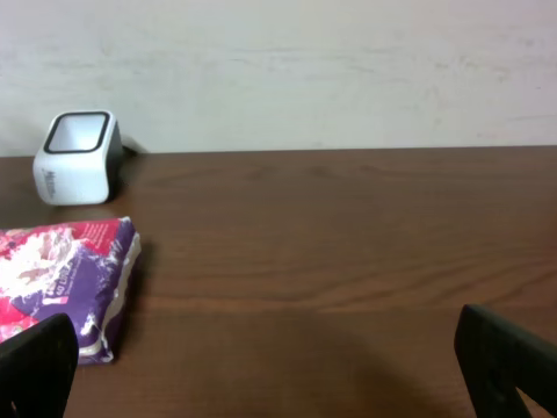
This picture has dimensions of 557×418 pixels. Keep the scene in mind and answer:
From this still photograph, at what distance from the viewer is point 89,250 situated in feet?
0.94

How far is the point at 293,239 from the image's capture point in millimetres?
406

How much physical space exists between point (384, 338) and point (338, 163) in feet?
1.06

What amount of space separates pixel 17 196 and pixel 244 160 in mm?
314

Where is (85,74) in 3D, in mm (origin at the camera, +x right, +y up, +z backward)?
(-282, 196, -531)

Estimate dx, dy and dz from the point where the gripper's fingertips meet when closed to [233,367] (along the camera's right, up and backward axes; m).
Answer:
(-0.027, -0.080, -0.176)

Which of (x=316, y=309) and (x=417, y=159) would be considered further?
(x=417, y=159)

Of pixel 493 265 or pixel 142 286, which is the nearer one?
pixel 142 286

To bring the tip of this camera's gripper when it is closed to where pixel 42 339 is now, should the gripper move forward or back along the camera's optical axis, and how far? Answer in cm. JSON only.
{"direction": "back", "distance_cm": 1.7}

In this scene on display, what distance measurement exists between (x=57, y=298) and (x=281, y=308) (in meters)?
0.17

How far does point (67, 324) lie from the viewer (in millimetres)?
88

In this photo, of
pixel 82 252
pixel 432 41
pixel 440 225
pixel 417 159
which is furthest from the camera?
pixel 417 159

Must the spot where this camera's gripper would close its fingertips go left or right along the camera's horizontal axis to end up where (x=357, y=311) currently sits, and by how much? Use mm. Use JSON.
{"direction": "right", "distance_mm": 71}

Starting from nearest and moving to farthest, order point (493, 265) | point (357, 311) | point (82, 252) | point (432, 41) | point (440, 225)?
point (82, 252) → point (357, 311) → point (493, 265) → point (440, 225) → point (432, 41)

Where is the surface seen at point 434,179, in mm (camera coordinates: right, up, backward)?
(217, 41, -535)

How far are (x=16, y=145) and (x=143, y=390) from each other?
515 millimetres

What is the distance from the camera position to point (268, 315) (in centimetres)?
31.5

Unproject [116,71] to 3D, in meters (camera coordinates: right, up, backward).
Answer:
(-0.235, 0.200, -0.532)

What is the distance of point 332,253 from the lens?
1.265ft

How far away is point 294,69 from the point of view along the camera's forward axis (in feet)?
1.80

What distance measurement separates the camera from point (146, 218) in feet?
1.43

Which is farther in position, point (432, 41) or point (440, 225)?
point (432, 41)

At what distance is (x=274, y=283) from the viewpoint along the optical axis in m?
0.35

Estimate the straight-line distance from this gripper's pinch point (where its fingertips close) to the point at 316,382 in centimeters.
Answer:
19.1

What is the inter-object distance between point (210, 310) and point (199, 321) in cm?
1.4

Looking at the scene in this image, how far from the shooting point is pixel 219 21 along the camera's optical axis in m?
0.51

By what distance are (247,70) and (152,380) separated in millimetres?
431
